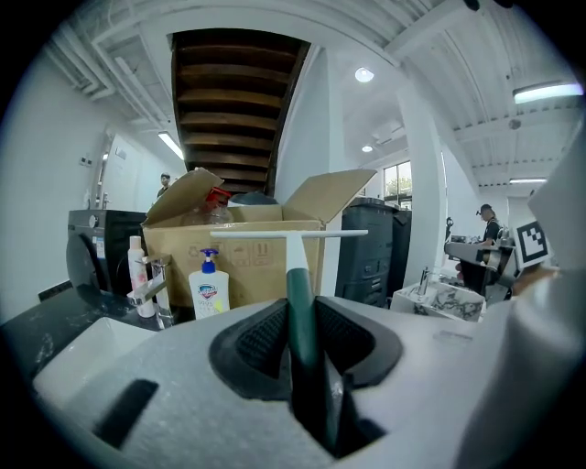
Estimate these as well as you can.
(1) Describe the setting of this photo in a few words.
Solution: an indoor room with a sink and stairs
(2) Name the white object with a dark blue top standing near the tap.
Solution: a pump soap bottle
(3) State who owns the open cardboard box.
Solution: can't tell from the photo
(4) what is distance of the spot at (195, 178) to the camera
Solution: Around 1.1ft.
(5) Has the handle seen at (298, 284) got more than 0.2ft of space between it and the camera?
Solution: yep
